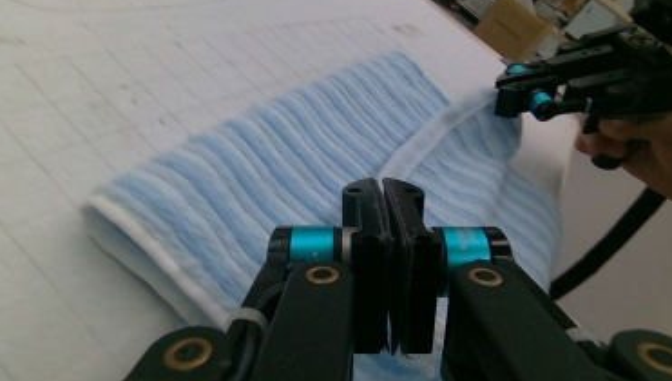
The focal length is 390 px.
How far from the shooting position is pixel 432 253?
0.260ft

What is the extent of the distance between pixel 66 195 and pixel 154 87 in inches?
2.91

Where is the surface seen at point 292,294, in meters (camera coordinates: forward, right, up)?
(0.066, -0.007, -0.018)

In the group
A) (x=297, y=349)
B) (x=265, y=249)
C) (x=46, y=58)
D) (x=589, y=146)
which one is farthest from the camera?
(x=589, y=146)

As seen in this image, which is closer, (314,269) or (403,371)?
(314,269)

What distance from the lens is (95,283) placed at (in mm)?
123

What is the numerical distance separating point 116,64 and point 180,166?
3.02 inches

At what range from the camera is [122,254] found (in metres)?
0.13

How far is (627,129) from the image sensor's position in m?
0.28

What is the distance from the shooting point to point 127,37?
205mm

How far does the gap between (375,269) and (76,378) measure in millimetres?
89

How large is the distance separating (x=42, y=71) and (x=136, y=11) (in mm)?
77

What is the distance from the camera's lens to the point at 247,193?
0.16 m

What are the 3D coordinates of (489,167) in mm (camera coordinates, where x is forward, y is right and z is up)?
(274, 108, 16)

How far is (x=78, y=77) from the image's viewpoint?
0.568 ft

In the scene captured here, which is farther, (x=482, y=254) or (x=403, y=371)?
(x=403, y=371)

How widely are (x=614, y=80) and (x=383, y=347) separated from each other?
0.26 meters

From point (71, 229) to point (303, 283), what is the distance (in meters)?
0.10

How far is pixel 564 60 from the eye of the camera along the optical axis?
28.7 cm

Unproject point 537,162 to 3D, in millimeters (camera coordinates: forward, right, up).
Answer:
(351, 181, 25)

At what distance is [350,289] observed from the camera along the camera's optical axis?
0.07 m

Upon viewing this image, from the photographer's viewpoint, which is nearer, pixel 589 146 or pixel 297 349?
pixel 297 349

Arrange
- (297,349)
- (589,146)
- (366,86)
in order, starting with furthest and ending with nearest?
(589,146) → (366,86) → (297,349)
